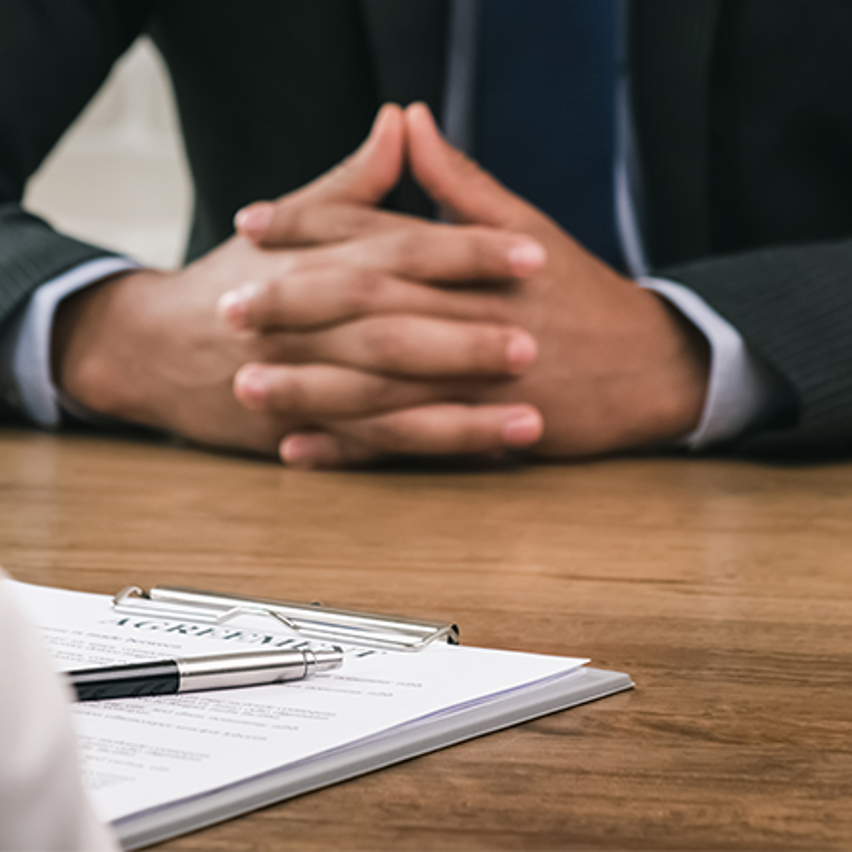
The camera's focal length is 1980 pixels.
Question: I want to know how far the shirt cuff at (x=728, y=371) is from the camera. Give it in inches.
Answer: 29.1

